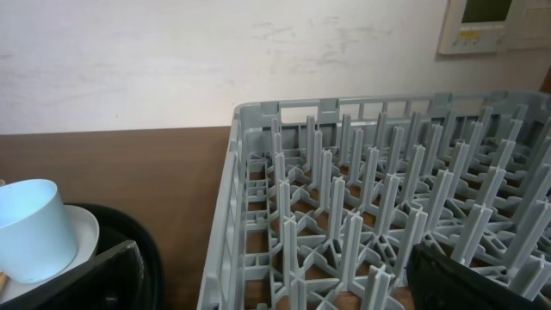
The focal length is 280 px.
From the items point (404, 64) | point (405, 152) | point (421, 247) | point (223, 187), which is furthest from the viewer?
point (404, 64)

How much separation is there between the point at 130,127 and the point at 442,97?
62.8 centimetres

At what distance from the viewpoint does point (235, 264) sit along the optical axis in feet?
0.76

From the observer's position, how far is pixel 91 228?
12.69 inches

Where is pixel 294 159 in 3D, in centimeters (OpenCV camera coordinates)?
(3.6, 0.9, 45.8)

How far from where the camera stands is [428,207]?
0.30 metres

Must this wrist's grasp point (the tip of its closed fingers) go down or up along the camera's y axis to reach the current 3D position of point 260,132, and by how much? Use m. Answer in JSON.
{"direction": "up", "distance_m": 0.071}

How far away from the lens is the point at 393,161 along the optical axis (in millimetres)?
389

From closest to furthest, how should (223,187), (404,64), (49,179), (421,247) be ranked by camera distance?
(421,247)
(223,187)
(49,179)
(404,64)

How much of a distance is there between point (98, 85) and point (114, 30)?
12.6cm

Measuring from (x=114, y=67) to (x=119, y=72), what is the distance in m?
0.01

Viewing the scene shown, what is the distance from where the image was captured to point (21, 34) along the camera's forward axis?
0.54 metres

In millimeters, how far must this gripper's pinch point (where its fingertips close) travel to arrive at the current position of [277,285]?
183

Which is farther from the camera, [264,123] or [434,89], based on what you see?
[434,89]

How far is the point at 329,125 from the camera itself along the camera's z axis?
46.7cm

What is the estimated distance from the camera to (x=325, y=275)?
0.893 ft

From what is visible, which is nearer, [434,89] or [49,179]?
[49,179]

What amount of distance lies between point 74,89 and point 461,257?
728 mm

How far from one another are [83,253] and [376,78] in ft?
1.88

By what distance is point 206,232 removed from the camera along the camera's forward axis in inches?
13.68

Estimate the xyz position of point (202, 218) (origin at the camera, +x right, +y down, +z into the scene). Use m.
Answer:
(-0.093, 0.085, 0.371)

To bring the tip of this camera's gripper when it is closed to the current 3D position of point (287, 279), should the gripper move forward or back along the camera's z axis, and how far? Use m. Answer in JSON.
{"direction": "forward", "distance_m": 0.155}

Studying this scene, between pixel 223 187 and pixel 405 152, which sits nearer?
pixel 223 187

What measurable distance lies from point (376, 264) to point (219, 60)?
1.534ft

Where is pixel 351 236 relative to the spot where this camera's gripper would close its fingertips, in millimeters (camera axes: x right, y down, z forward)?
(65, 32, 133)

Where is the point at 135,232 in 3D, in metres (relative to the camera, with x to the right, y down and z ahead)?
(-0.159, 0.090, 0.321)

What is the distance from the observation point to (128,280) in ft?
0.28
